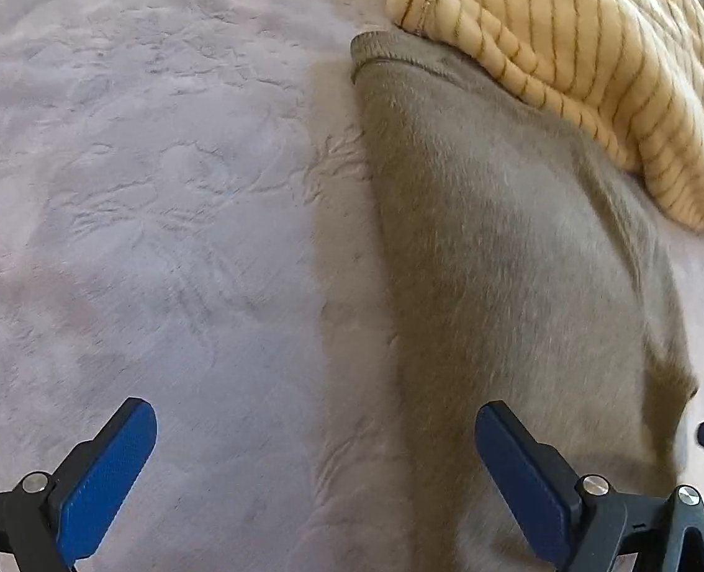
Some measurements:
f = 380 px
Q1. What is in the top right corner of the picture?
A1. Cream striped fabric

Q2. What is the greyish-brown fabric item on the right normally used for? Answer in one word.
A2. Wearing

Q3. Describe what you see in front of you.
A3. A greyish-brown garment and a cream striped cloth lie on a soft, pale lilac surface, with the blue-padded fingers of my gripper at the bottom.

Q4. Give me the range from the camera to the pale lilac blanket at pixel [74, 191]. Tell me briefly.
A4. Roughly 16.1 cm from the viewpoint.

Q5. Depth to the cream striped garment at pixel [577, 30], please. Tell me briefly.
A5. Looks like 22.9 cm.

